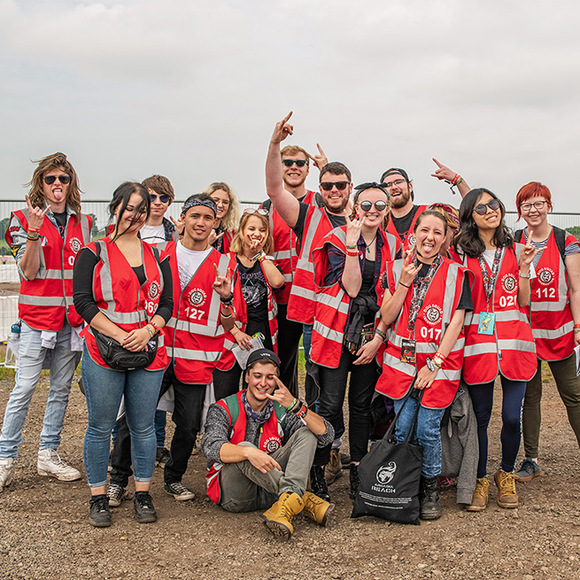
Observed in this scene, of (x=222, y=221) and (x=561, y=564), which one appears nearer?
(x=561, y=564)

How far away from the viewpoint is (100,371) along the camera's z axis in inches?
159

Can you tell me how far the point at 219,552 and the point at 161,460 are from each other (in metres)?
2.00

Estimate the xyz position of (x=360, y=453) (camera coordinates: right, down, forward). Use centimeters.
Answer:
(54, 125, 471)

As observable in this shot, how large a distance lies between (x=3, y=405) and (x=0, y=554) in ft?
14.9

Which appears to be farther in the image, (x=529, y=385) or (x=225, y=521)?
(x=529, y=385)

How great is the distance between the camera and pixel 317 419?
4.40 meters

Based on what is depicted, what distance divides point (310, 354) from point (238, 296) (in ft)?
2.35

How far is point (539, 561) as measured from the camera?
11.6ft

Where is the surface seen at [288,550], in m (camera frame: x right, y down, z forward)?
(-0.01, 1.59, 3.78)

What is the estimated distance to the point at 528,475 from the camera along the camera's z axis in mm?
5061

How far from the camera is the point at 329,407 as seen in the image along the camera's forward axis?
4.65 m

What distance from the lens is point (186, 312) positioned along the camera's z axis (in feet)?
15.3

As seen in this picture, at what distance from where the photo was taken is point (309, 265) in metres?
4.91

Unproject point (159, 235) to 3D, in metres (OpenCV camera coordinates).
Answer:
(-1.15, -0.48, 5.45)

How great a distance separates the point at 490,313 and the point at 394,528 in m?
1.62

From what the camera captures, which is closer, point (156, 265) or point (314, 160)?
point (156, 265)

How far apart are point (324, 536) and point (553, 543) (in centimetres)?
141

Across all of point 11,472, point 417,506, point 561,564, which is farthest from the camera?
point 11,472

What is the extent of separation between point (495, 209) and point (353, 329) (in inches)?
53.5

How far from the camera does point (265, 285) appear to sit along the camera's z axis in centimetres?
499

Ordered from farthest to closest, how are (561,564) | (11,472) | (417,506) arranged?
(11,472) > (417,506) > (561,564)

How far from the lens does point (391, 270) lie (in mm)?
4493
